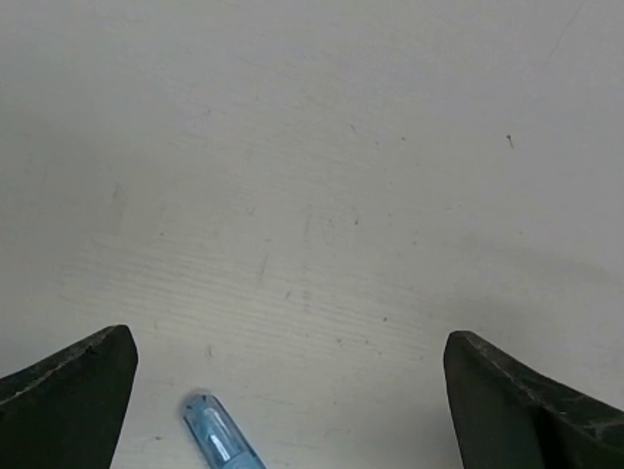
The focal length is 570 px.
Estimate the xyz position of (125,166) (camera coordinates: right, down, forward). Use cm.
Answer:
(-9.9, -3.6, 30.7)

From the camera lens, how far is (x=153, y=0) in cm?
32.6

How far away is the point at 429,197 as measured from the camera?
1.246 feet

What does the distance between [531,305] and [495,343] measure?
42 millimetres

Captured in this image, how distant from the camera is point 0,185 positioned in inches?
11.10

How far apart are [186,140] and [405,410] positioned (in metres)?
0.21

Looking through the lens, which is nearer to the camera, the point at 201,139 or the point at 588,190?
the point at 201,139

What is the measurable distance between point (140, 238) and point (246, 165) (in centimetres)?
7.4

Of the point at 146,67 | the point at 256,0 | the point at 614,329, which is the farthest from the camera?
the point at 614,329

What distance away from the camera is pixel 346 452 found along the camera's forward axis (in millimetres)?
331

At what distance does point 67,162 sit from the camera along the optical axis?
29.5 centimetres

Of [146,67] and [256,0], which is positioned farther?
[256,0]

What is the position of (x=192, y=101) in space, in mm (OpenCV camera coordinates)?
(-67, -74, 327)

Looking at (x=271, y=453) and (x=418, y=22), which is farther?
(x=418, y=22)

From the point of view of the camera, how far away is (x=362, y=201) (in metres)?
0.36

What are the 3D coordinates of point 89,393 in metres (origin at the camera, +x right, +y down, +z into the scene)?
(-0.047, 0.034, 0.118)

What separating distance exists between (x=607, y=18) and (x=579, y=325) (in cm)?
25.0

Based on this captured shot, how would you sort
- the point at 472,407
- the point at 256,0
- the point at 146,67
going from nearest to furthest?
the point at 472,407, the point at 146,67, the point at 256,0

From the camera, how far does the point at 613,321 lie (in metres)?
0.43

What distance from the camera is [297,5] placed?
0.36 meters

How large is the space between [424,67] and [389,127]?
5.3 cm

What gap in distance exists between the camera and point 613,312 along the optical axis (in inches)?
16.96

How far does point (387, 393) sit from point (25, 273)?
216 mm
